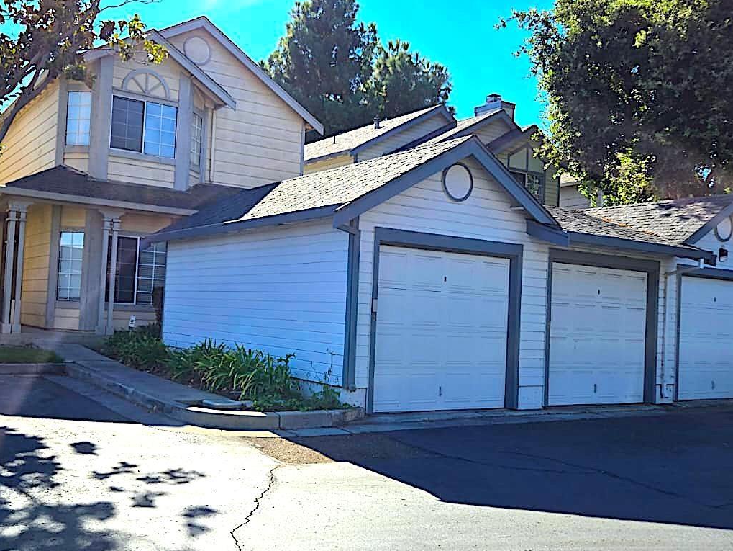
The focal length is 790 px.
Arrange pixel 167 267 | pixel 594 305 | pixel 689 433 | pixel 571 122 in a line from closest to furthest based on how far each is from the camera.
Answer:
1. pixel 689 433
2. pixel 594 305
3. pixel 167 267
4. pixel 571 122

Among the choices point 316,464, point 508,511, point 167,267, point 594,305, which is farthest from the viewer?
point 167,267

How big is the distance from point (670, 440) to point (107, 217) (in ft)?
41.9

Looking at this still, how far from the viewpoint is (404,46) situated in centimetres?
4514

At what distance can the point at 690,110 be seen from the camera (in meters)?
21.2

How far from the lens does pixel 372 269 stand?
11.0m

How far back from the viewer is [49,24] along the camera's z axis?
14.6 metres

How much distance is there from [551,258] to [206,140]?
11503mm

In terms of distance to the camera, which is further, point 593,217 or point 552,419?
point 593,217

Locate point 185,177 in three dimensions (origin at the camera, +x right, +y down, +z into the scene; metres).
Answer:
(-4.65, -2.50, 20.01)

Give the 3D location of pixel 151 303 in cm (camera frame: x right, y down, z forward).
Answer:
(-533, 70, 1924)

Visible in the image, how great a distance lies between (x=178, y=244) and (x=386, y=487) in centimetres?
1027

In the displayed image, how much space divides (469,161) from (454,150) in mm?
533

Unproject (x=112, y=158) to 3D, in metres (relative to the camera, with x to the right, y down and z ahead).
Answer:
(-6.18, -2.83, 18.93)

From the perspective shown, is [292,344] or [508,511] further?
[292,344]

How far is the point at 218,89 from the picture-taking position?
67.5 feet

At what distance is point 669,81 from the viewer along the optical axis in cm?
2113

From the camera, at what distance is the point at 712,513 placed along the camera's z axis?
22.3 feet

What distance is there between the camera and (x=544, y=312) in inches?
521

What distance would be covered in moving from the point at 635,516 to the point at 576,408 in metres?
7.12

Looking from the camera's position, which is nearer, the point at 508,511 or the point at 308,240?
the point at 508,511

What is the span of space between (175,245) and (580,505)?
1153 centimetres

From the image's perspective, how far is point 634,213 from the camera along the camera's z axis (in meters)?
18.1
